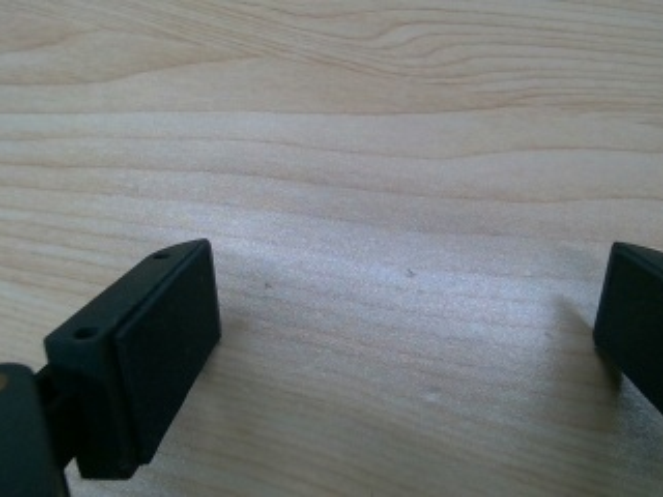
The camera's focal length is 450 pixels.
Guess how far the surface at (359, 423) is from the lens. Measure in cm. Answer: ~9.0 cm
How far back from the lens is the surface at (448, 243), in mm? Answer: ~106 mm
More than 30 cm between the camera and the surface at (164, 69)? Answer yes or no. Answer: No
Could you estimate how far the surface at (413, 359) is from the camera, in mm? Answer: ~95 mm
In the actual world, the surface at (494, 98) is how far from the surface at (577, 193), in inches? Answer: ~1.4 in
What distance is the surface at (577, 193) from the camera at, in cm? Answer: ~10.9 cm
